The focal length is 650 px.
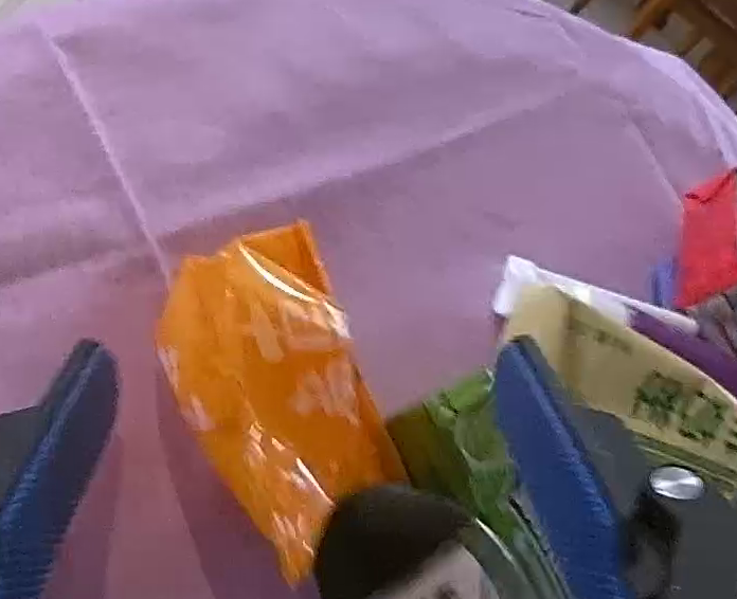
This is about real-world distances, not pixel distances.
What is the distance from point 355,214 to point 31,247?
106 millimetres

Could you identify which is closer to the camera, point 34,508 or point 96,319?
point 34,508

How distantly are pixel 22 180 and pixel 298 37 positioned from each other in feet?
0.43

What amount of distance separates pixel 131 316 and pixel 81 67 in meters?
0.09

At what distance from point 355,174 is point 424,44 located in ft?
0.31

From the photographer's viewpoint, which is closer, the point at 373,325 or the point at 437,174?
the point at 373,325

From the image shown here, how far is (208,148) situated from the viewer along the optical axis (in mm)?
208

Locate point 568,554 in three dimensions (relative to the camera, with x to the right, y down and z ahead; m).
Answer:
(0.031, 0.040, 0.093)

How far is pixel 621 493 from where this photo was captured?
3.44 inches

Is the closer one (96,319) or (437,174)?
(96,319)

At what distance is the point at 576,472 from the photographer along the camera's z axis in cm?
9.4

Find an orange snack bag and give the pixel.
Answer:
(262, 384)

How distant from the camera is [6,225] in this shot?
16.2 centimetres

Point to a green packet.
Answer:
(453, 456)

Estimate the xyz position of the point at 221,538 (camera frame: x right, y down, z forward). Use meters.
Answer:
(-0.034, 0.060, 0.150)

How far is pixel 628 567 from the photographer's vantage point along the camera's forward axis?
3.09 inches

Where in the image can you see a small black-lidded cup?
(410, 585)

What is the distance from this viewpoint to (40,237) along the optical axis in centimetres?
16.6

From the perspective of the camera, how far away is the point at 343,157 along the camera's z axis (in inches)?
9.13

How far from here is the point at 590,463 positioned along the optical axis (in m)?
0.09
